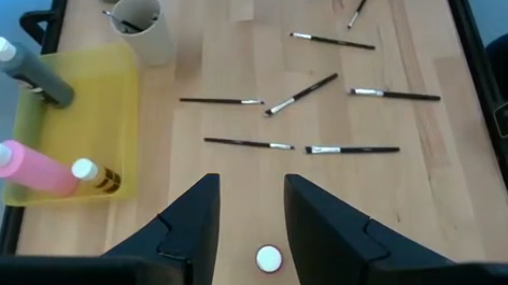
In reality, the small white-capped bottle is 0.030 m wide.
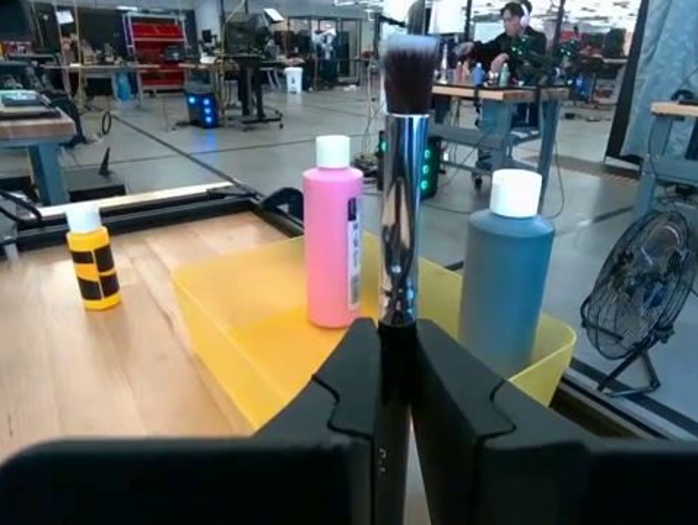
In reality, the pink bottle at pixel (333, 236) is 0.047 m wide.
